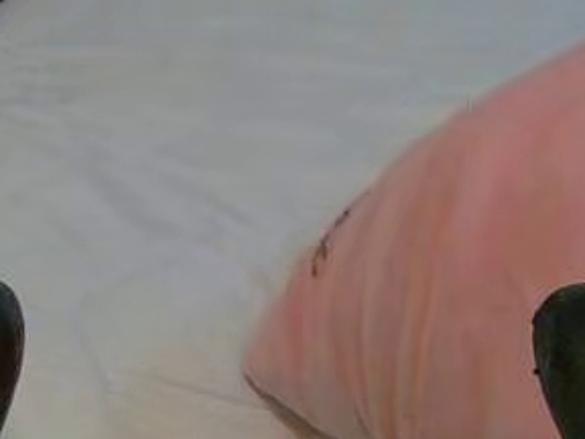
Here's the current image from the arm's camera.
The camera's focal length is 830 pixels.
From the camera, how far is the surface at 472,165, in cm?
about 23 cm
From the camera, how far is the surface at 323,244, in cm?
about 31 cm
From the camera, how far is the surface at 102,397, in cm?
about 35 cm
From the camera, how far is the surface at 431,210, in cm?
about 24 cm
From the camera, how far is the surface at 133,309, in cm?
about 39 cm
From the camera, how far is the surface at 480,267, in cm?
about 21 cm
